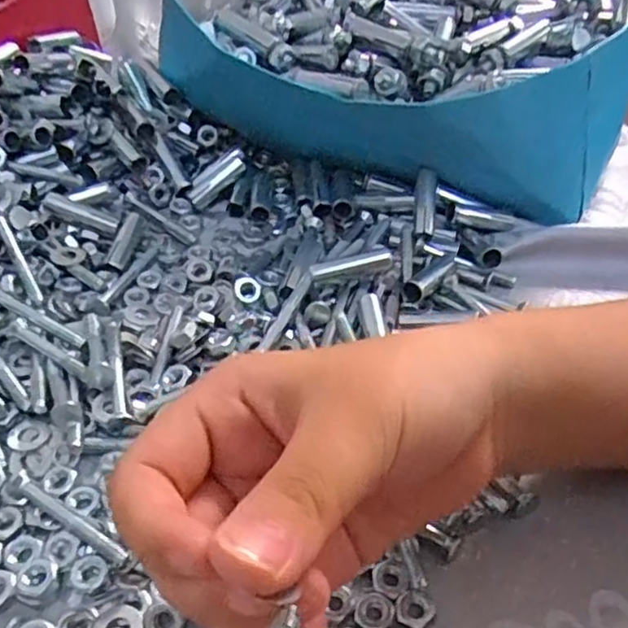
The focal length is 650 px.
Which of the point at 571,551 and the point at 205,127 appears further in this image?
the point at 205,127

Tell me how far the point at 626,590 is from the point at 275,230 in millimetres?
253

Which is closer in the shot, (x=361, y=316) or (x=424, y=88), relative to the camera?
(x=361, y=316)

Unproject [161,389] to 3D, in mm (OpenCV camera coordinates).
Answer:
(-65, 33, 281)

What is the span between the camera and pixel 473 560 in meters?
0.236

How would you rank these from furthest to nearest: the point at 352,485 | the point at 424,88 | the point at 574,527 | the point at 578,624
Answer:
the point at 424,88, the point at 574,527, the point at 578,624, the point at 352,485

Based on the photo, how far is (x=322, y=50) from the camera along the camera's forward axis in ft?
1.159

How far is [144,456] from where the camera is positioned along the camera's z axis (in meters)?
0.156

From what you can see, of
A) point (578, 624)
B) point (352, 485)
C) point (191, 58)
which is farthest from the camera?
point (191, 58)

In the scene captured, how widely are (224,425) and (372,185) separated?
242 millimetres

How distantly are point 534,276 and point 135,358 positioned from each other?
211mm

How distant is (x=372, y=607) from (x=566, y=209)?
25.3 cm

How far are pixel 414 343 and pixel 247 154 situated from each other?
27.3cm

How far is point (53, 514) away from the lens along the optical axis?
0.792ft

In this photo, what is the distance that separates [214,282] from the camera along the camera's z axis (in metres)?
0.336

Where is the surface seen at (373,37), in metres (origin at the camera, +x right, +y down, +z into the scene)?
(0.032, -0.143, 0.355)

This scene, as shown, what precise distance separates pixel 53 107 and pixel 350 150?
168mm

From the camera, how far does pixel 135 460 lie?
15.4 cm

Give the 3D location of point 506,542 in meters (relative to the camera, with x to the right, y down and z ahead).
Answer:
(0.074, 0.088, 0.241)

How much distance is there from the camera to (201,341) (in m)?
0.296

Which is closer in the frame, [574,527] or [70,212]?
[574,527]

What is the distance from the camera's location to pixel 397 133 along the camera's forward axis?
0.344 metres

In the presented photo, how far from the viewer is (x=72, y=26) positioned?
18.07 inches
